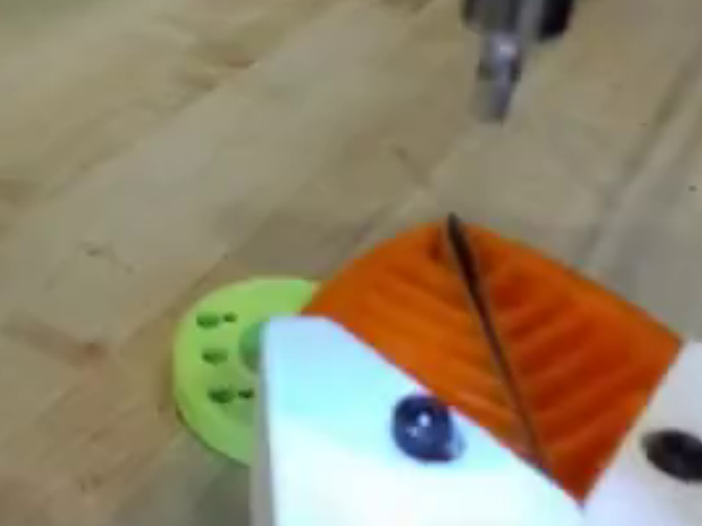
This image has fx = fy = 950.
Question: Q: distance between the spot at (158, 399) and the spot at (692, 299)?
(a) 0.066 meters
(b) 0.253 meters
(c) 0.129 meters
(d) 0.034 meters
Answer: (b) 0.253 meters

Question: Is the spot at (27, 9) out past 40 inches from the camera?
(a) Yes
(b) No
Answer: (b) No

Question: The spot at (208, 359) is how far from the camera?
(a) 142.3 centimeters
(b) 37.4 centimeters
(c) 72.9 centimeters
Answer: (b) 37.4 centimeters

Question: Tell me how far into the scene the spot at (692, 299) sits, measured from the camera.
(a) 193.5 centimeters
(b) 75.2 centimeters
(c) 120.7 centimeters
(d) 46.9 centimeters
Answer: (d) 46.9 centimeters

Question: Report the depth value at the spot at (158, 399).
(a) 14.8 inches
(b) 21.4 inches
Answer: (a) 14.8 inches

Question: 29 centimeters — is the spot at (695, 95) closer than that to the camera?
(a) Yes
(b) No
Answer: (b) No

